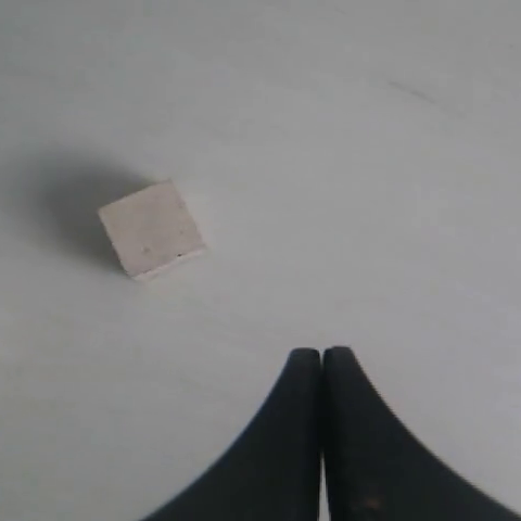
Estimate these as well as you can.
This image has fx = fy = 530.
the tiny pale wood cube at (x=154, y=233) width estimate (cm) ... 3.9
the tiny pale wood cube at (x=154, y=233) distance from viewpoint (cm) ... 26.1
